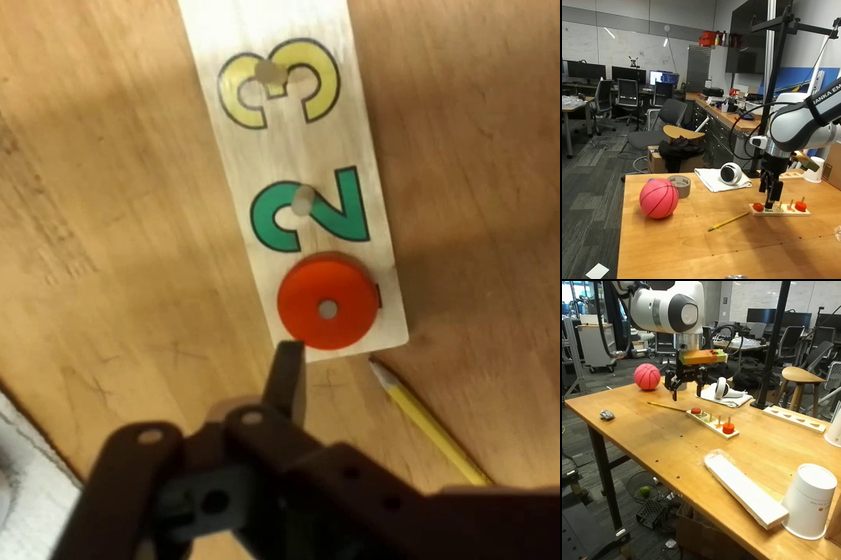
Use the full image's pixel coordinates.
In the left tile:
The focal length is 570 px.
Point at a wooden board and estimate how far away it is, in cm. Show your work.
Pixel: (287, 147)
Opposite edges: (228, 184), (375, 157)
Size in the image = sqrt((375 - 228)^2 + (184 - 157)^2) = 149 px
True size: about 5.3 cm
Distance from the camera = focal length * true size / size in the image = 570 * 5.3 / 149 = 20.3 cm
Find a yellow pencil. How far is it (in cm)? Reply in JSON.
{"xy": [432, 430], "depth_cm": 24.4}
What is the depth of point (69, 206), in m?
0.217
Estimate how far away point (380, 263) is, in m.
0.213
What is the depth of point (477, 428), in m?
0.250
